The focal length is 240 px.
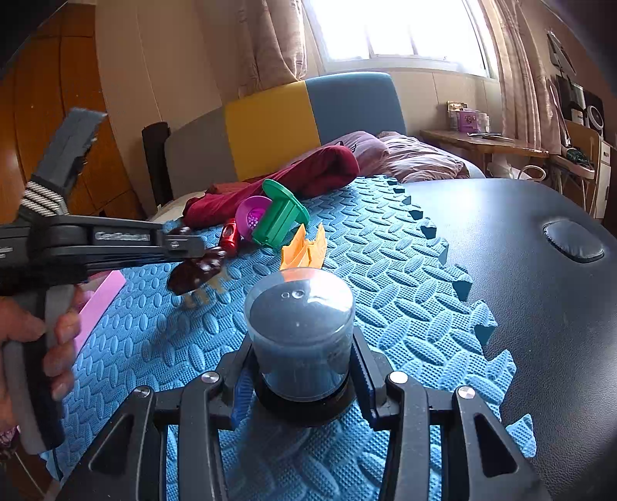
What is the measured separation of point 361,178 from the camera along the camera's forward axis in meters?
0.427

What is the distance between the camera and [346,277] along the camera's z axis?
195 mm

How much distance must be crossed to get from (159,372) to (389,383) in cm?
16.6

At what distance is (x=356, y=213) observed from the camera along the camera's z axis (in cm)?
29.3

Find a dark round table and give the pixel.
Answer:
(520, 269)

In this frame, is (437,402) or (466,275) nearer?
(437,402)

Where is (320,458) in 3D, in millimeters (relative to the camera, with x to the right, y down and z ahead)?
(9, 91, 87)

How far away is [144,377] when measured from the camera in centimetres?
14.6

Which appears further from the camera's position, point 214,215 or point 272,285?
point 214,215

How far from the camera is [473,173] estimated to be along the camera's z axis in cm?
44.0

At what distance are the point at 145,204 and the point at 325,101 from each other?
130.1 centimetres

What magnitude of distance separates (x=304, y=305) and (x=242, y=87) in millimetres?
1271

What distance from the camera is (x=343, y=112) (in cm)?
79.2

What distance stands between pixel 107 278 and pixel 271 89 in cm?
97.8

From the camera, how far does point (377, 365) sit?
8.6cm

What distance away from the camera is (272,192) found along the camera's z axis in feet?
0.825

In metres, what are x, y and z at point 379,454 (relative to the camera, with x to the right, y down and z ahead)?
(0.036, 0.087, 0.082)

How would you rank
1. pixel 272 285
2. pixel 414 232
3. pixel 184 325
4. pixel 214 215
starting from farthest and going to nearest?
pixel 214 215
pixel 414 232
pixel 184 325
pixel 272 285
